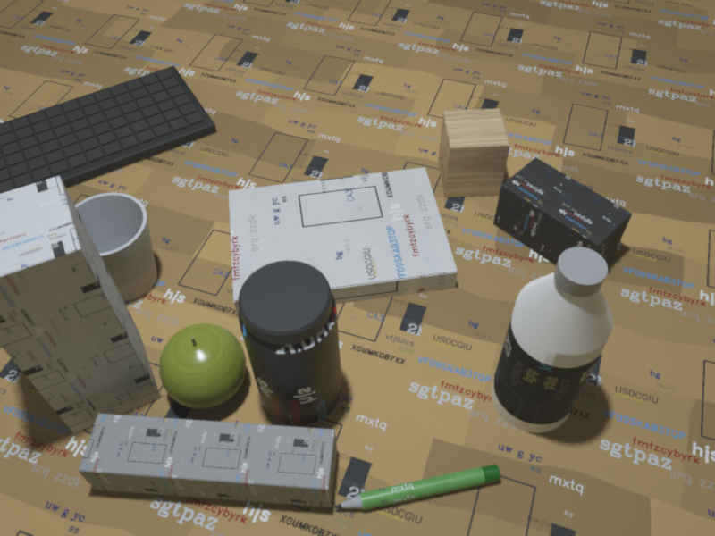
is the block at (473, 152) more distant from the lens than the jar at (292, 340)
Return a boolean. true
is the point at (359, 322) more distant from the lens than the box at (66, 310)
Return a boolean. true
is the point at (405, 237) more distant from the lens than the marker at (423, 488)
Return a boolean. true
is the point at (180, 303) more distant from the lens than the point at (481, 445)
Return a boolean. true
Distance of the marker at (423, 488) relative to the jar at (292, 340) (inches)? 6.1
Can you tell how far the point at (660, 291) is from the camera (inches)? 24.1
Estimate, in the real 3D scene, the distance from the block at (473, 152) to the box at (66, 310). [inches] 15.4
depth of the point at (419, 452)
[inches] 20.6
